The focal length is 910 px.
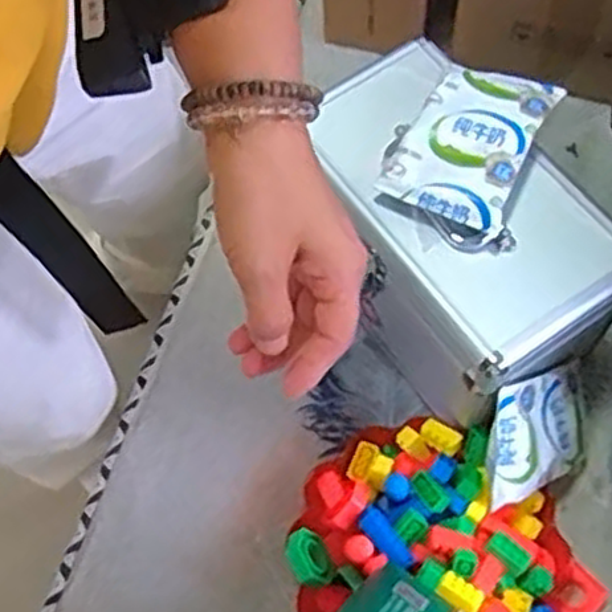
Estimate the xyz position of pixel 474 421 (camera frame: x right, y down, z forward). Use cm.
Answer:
(13.9, 9.4, 76.6)

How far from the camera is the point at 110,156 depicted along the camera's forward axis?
30.15 inches

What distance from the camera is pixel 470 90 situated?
2.347 ft

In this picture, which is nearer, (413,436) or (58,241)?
(58,241)

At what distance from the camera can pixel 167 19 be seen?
0.38 m

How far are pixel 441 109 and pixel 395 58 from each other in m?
0.10

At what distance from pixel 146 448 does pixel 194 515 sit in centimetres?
7.6

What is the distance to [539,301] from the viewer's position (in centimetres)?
67.4

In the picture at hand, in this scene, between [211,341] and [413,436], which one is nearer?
[413,436]

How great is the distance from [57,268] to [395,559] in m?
0.34

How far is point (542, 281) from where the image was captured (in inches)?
26.92

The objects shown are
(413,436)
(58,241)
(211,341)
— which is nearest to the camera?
(58,241)

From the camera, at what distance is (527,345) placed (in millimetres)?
660

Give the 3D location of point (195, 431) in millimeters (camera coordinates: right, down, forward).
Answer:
(-102, 113, 830)

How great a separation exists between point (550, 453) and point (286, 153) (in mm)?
448

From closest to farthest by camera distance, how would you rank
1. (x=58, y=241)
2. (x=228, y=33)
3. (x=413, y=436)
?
(x=228, y=33)
(x=58, y=241)
(x=413, y=436)

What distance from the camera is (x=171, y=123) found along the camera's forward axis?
2.515 ft

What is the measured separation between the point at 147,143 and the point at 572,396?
417mm

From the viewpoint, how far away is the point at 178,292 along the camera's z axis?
892 millimetres

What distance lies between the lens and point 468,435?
771 mm

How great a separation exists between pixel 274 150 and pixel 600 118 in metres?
0.72

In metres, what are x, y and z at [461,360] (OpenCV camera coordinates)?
(0.113, 0.039, 0.674)
